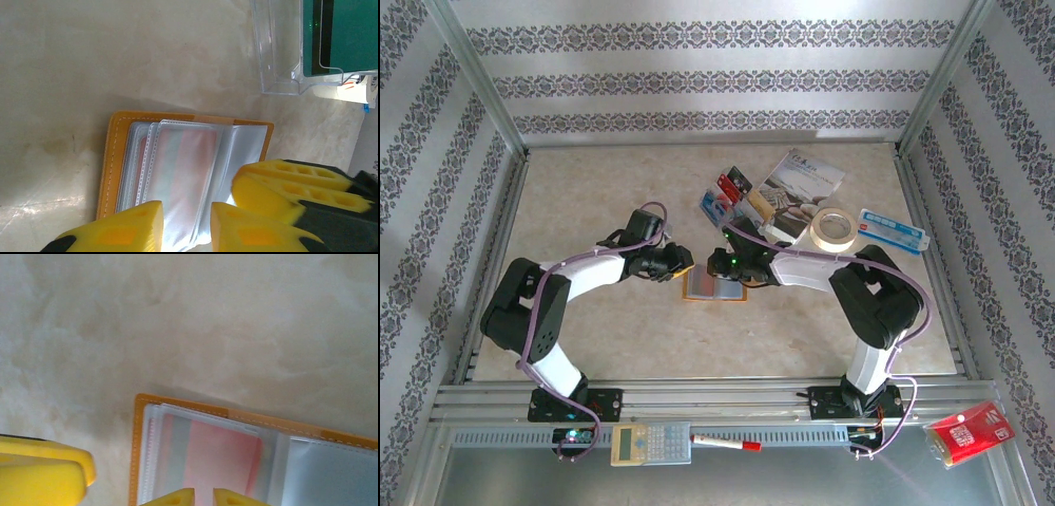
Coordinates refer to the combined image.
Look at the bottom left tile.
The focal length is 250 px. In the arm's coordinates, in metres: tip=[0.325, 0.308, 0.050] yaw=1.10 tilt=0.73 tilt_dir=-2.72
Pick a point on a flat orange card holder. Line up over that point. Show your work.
Flat orange card holder: pixel (134, 448)
Spot straight below the gripper: (236, 482)
Offset right in the picture ≈ -0.077 m
Offset up in the picture ≈ 0.007 m
Picture right, in the arm's axes = (cos(yaw), sin(yaw)) = (cos(1.10), sin(1.10)) = (0.454, 0.891)
Picture up, in the arm's axes = (-sin(yaw), cos(yaw)) = (-0.891, 0.454)
Move = offset right × picture right + offset up × picture up = -0.077 × (0.454, 0.891) + 0.007 × (-0.891, 0.454) = (-0.041, -0.065) m
New position = tip + move = (0.325, 0.308) + (-0.041, -0.065) = (0.284, 0.243) m
Distance to move = √((-0.041)² + (-0.065)²) = 0.077 m
Lined up to begin with (within 0.02 m)? 0.077 ≥ 0.02, so no
